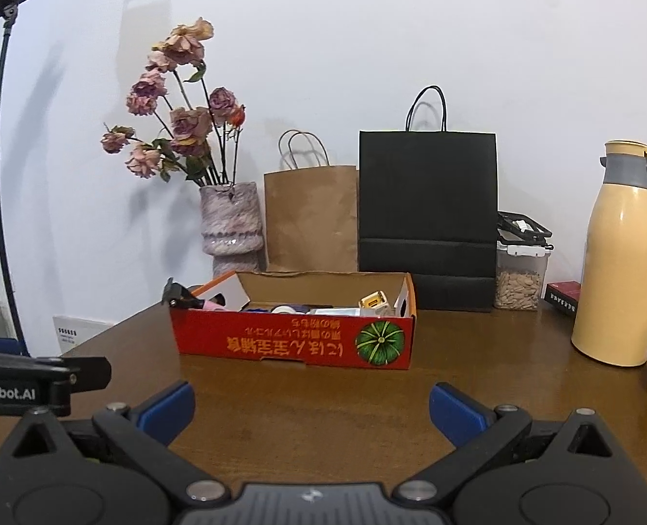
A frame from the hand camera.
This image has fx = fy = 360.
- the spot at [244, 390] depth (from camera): 0.380 m.
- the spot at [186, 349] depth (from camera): 0.470 m.
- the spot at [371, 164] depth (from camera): 0.627 m.
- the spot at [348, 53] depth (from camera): 0.684 m.
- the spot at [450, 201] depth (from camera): 0.596 m.
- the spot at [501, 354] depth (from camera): 0.439 m.
